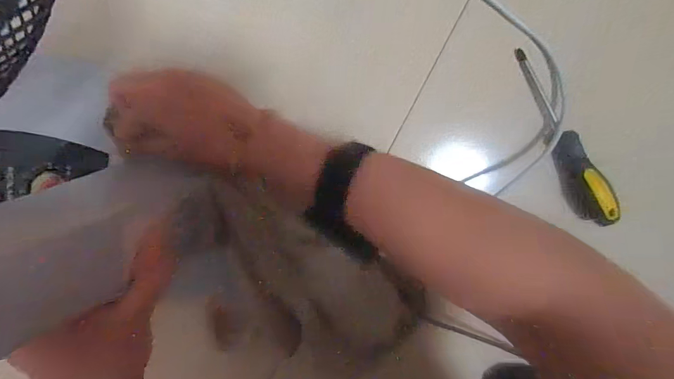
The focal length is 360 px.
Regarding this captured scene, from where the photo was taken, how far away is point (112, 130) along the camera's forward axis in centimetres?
29.5

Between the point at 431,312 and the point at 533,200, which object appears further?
the point at 533,200

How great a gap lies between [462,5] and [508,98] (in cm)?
10.7

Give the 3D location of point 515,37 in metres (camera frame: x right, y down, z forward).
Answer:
(0.178, -0.151, 0.361)

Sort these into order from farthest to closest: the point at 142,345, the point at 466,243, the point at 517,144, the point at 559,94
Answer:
the point at 517,144 → the point at 559,94 → the point at 142,345 → the point at 466,243

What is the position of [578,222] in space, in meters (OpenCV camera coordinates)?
(0.252, 0.034, 0.378)

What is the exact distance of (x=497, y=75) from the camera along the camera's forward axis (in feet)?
1.254

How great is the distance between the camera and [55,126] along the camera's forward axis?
325 mm

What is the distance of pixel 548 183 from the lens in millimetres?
382

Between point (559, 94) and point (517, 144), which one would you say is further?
point (517, 144)

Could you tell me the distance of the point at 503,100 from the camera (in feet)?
1.269

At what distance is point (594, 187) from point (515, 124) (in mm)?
98

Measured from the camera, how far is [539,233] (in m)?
0.226

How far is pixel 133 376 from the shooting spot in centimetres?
27.5

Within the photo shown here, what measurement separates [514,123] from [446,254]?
198 mm

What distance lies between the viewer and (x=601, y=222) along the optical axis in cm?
36.2

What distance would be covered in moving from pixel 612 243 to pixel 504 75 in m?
0.201

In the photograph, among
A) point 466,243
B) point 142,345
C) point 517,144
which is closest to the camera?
point 466,243

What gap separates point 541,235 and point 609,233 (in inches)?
8.04

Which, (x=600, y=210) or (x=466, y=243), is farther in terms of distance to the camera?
(x=600, y=210)

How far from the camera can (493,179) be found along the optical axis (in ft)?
1.376

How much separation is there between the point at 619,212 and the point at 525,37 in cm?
19.2

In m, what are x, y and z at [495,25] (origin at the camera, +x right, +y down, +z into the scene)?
(0.160, -0.165, 0.365)
